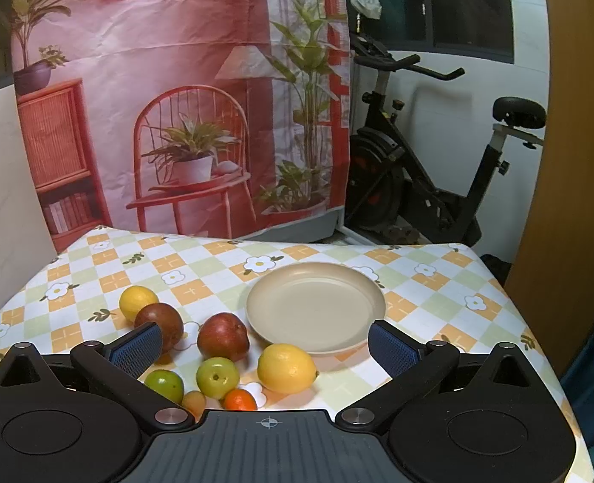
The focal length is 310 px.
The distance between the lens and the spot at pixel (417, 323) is 42.7cm.
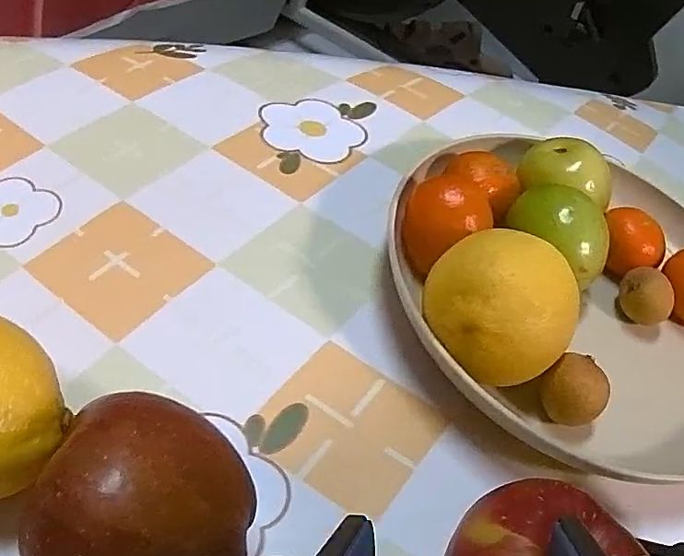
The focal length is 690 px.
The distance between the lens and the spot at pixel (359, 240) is 30.5cm.
